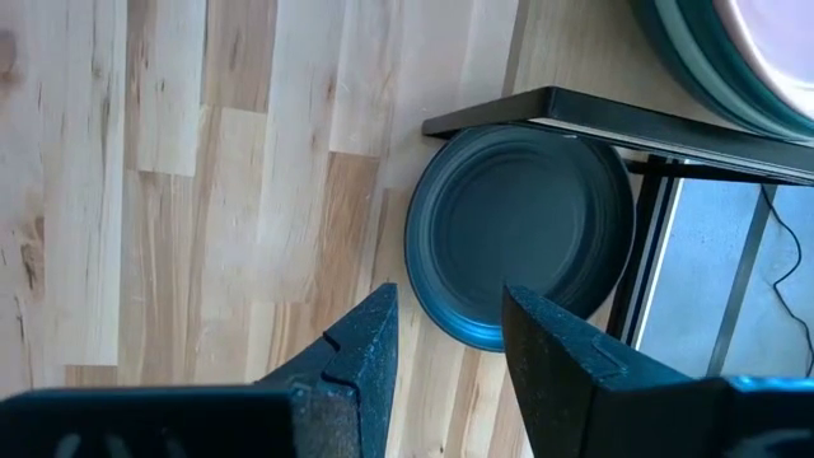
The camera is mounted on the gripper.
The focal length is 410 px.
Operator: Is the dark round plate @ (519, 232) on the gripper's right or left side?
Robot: right
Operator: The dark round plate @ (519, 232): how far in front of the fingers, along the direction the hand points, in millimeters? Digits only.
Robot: 229
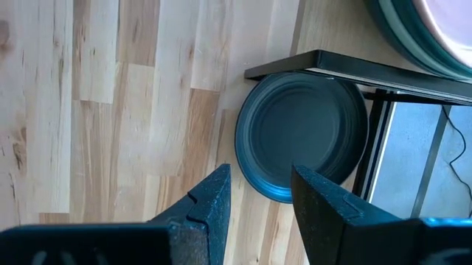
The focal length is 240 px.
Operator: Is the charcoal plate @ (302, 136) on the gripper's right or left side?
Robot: right
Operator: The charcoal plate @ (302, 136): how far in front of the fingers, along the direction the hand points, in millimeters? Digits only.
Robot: 229
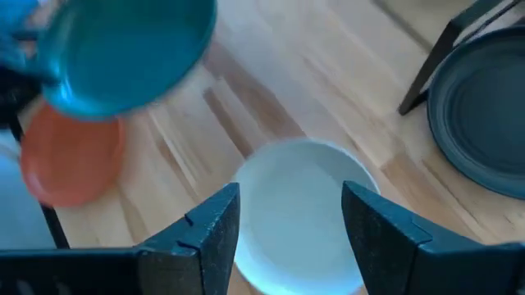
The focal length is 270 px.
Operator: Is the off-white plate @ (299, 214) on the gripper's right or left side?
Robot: right
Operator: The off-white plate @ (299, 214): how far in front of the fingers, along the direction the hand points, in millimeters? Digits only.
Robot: 198
